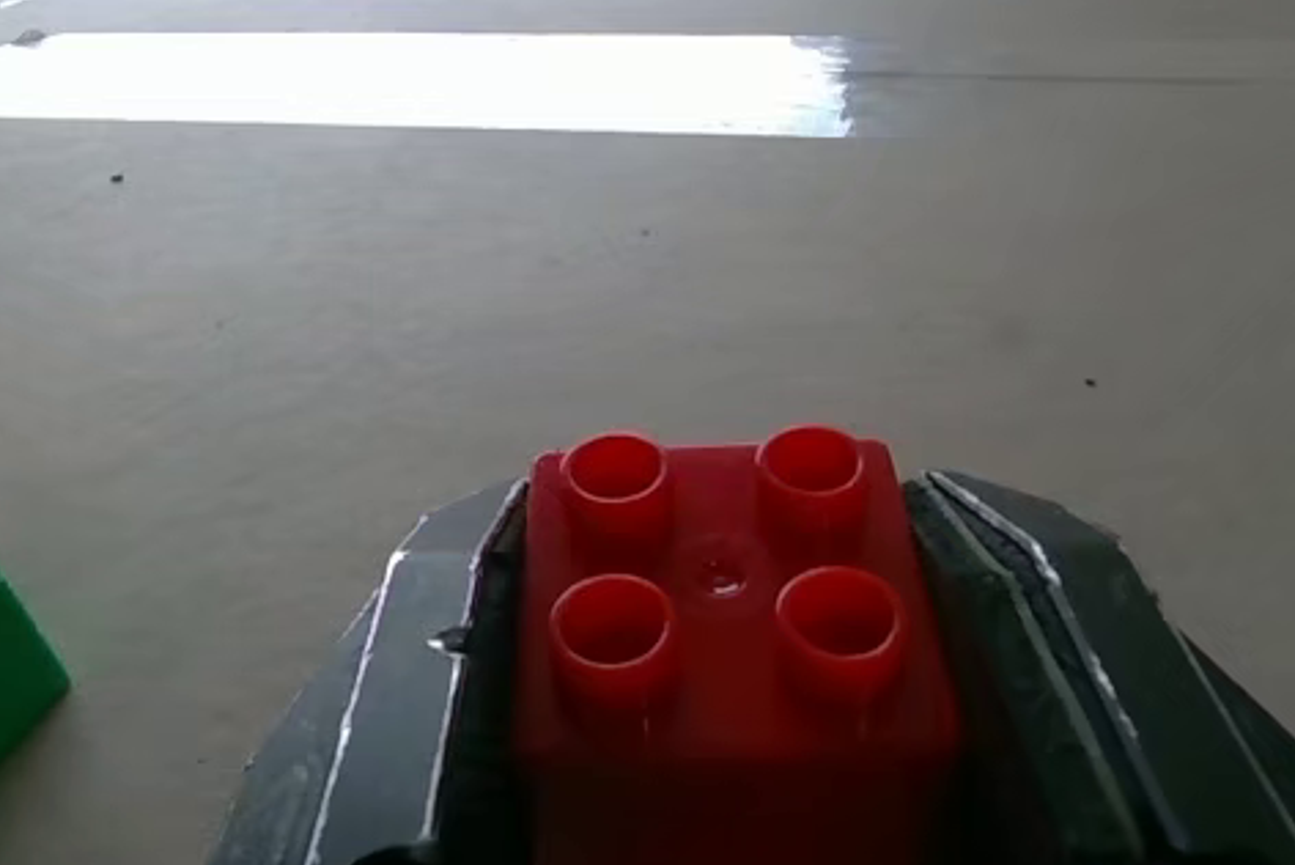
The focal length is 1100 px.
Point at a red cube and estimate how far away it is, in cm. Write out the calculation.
Position in the image: (736, 718)
Opposite edges: (516, 713), (952, 707)
Size in pixels = √((952 - 516)² + (713 - 707)²) = 436 px
Actual size ≈ 2.9 cm
Depth = focal length × actual size / size in pixels = 1100 × 2.9 / 436 = 7.3 cm
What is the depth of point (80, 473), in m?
0.151
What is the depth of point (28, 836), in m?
0.108
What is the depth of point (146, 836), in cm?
10.6
